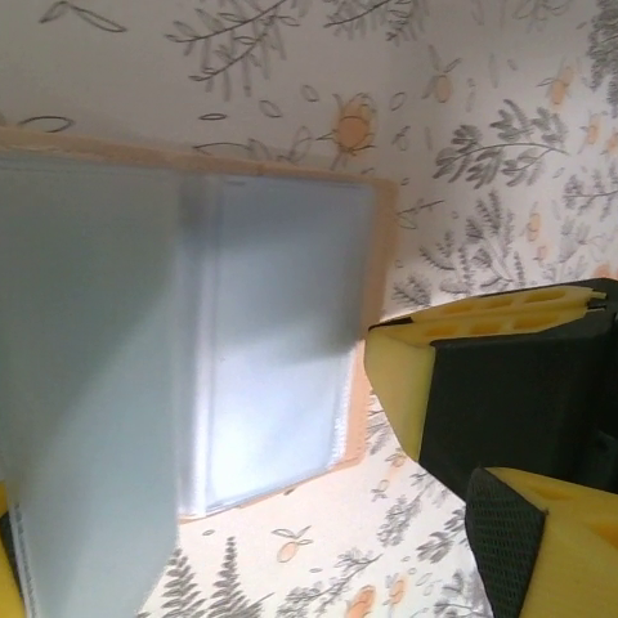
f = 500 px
Along the tool's pointing axis, how far past the tip is the wallet (cm)? A rough figure will do. Don't use digits. Four centimetres.
Gripper vs the wallet in the camera picture: move up or move down to point straight at it? Up.
Is the wallet rightward of where the gripper currently is? No.
